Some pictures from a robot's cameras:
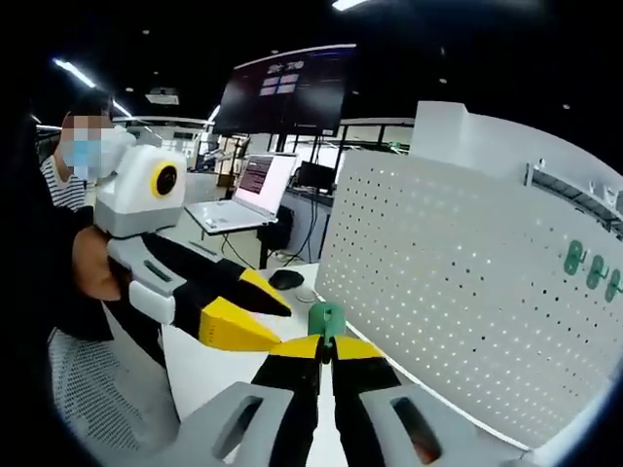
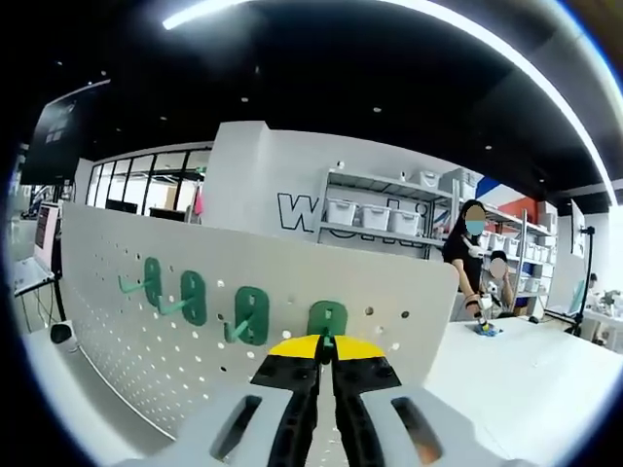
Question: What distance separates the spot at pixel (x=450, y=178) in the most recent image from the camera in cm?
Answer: 221.7 centimeters.

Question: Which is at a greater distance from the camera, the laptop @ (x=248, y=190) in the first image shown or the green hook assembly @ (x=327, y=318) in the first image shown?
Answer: The laptop.

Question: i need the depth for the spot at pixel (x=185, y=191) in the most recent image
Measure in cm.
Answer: 315.9 centimeters.

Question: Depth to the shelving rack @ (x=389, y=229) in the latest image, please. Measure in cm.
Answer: 210.4 centimeters.

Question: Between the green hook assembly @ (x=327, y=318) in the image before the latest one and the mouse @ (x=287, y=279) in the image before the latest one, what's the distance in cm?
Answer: 43.5 centimeters.

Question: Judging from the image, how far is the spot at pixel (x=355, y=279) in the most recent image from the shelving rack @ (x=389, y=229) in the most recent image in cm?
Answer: 209.8 centimeters.

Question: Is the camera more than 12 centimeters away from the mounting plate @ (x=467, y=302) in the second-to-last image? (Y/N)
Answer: Y.

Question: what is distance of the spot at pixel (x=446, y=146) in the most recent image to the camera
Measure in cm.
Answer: 238.8 centimeters.

